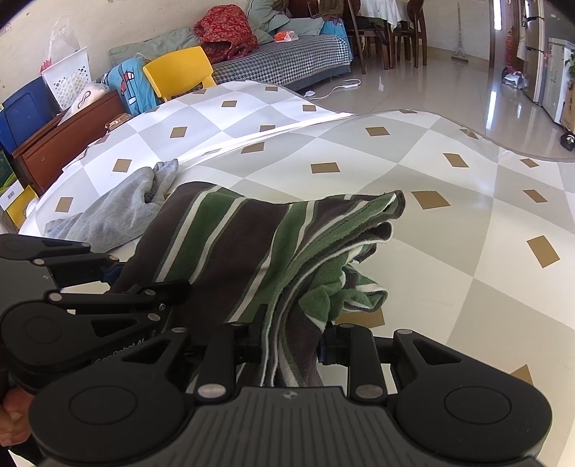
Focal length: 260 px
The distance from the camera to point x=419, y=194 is 31.9 cm.
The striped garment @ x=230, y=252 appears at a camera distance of 19.8 cm.
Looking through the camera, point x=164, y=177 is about 43.2 cm away.
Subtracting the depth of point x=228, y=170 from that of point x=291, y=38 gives 93.9 cm.
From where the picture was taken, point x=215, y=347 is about 7.7 cm away.
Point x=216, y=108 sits 71.5 cm from the camera.
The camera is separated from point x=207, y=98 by 75.7 cm.
